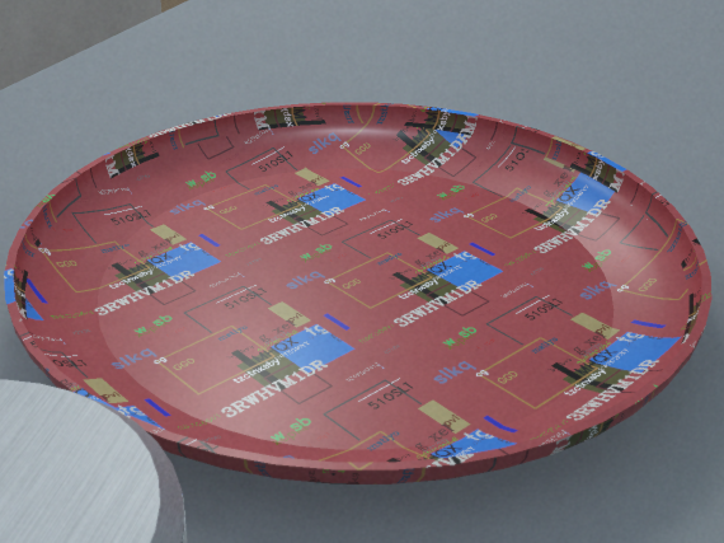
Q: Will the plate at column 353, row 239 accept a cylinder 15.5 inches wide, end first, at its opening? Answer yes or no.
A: no
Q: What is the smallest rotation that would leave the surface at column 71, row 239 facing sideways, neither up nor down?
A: about 64 degrees
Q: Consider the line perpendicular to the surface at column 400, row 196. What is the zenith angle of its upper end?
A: about 0 degrees
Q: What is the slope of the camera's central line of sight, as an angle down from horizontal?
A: about 32 degrees
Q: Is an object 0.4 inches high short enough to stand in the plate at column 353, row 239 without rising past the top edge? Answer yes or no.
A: yes
